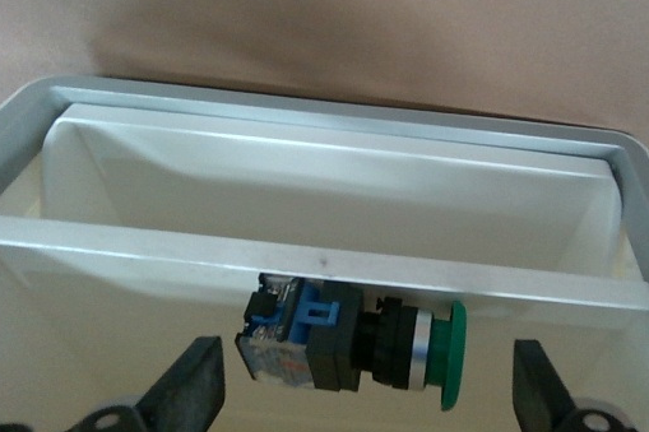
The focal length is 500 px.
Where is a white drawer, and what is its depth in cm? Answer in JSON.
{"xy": [332, 189], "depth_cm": 24.6}
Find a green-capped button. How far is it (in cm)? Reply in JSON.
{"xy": [351, 334], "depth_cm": 16.7}
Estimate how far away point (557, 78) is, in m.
0.217
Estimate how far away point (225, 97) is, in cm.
22.7
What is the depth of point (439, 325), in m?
0.173
